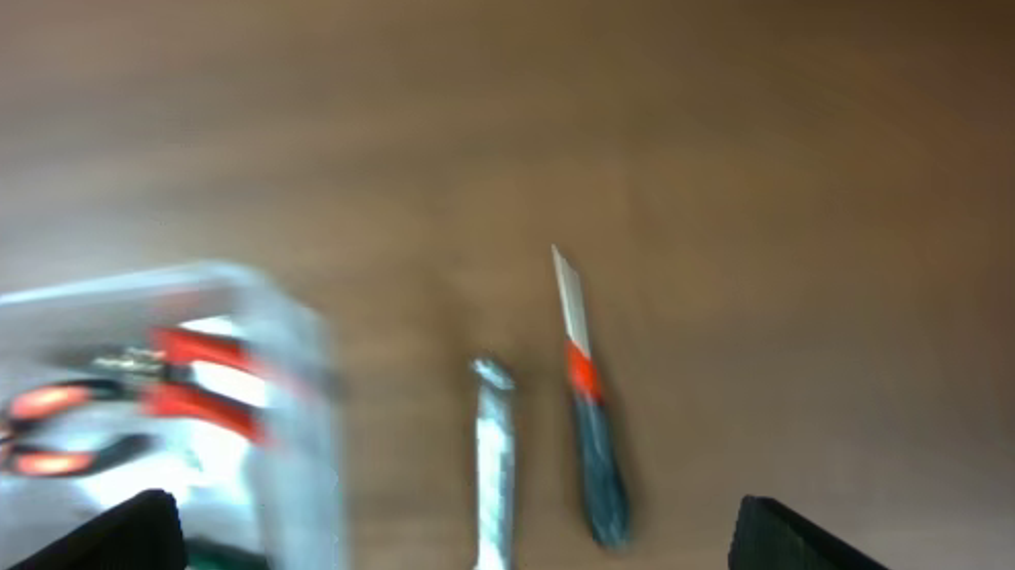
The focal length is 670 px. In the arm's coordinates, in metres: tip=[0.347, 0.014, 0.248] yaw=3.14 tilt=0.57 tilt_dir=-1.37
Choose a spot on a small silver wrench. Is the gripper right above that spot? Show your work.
Small silver wrench: at (495, 427)
Going straight down, the gripper lands at: (521, 409)
Gap right in the picture ≈ -0.014 m
Gap up in the picture ≈ -0.009 m
Picture right, in the arm's axes = (cos(yaw), sin(yaw)) = (cos(3.14), sin(3.14)) = (-1.000, 0.002)
Picture up, in the arm's axes = (-sin(yaw), cos(yaw)) = (-0.002, -1.000)
Move = gap right · picture right + gap up · picture up = -0.014 · (-1.000, 0.002) + (-0.009) · (-0.002, -1.000) = (0.014, 0.009) m
Target = tip + move = (0.347, 0.014) + (0.014, 0.009) = (0.361, 0.023) m
Distance to move = √(0.014² + 0.009²) = 0.017 m
Lined up (within 0.02 m)? 0.017 < 0.02, so yes
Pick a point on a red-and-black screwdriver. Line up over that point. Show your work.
Red-and-black screwdriver: at (599, 470)
Going straight down, the gripper lands at: (521, 409)
Gap right in the picture ≈ 0.040 m
Gap up in the picture ≈ -0.030 m
Picture right, in the arm's axes = (cos(yaw), sin(yaw)) = (cos(3.14), sin(3.14)) = (-1.000, 0.002)
Picture up, in the arm's axes = (-sin(yaw), cos(yaw)) = (-0.002, -1.000)
Move = gap right · picture right + gap up · picture up = 0.040 · (-1.000, 0.002) + (-0.030) · (-0.002, -1.000) = (-0.040, 0.030) m
Target = tip + move = (0.347, 0.014) + (-0.040, 0.030) = (0.307, 0.044) m
Distance to move = √((-0.040)² + 0.030²) = 0.050 m
Lined up before moving (within 0.02 m)? 0.050 ≥ 0.02, so no
